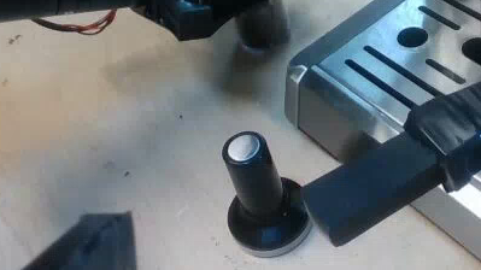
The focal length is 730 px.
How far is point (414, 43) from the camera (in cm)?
44.9
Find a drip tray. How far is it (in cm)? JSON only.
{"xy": [428, 39], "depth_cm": 44.5}
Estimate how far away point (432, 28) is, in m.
0.452
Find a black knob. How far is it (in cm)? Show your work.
Location: (268, 219)
Endpoints: (231, 203), (295, 183)
Span in the image = √((295 − 231)² + (203 − 183)²) = 67 px
Actual span ≈ 4.0 cm
Distance = focal length × actual span / span in the image = 730 × 4.0 / 67 = 43.6 cm
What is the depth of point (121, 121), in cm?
52.5
